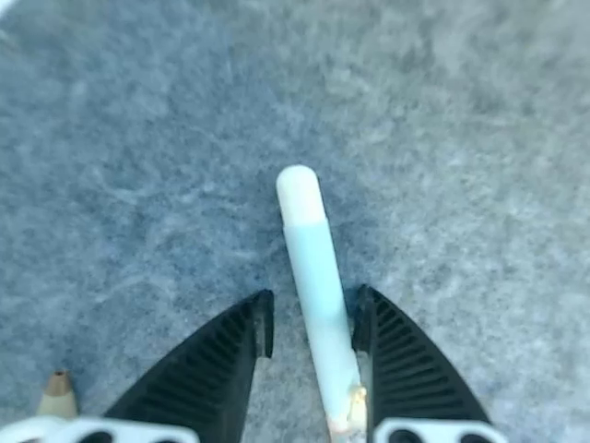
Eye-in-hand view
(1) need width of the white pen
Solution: Maybe 13mm.
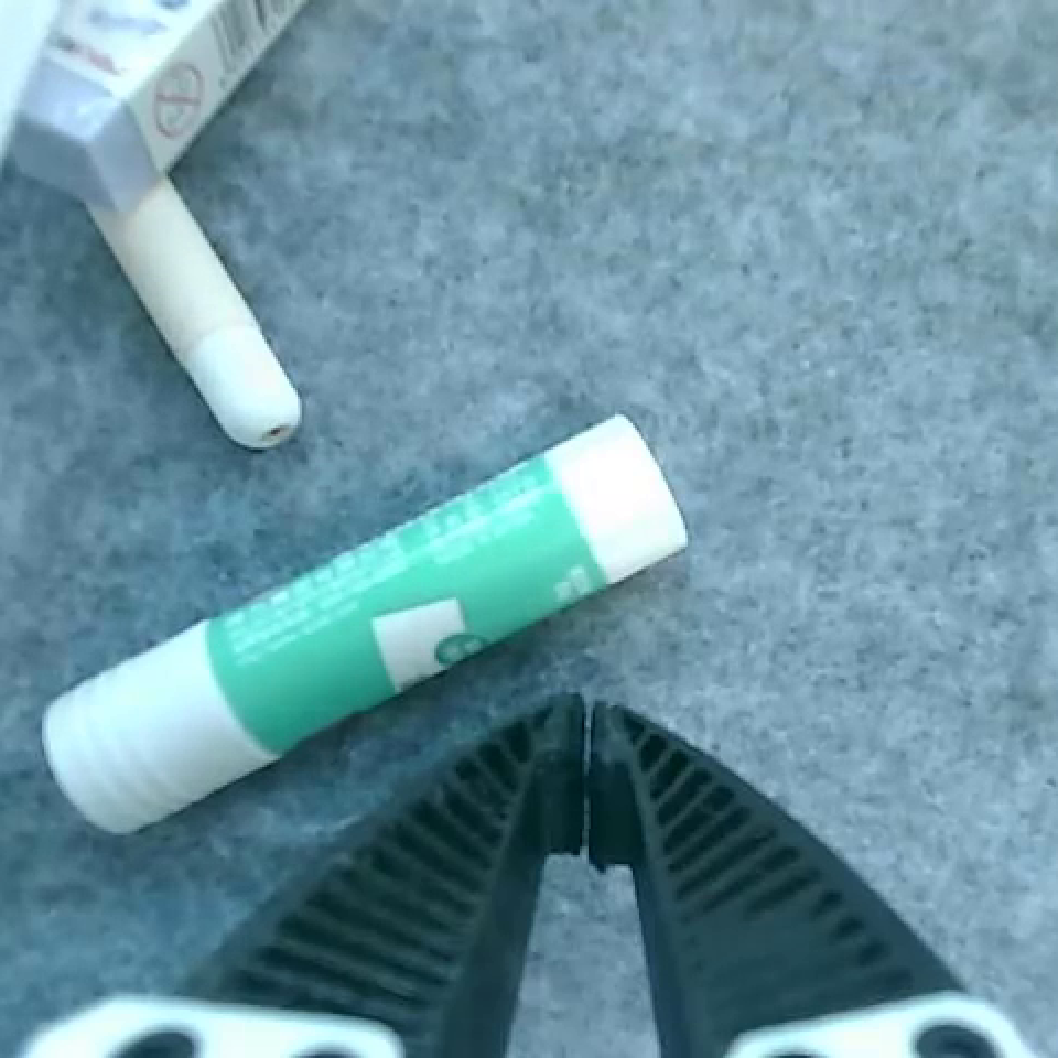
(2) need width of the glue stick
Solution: Maybe 19mm.
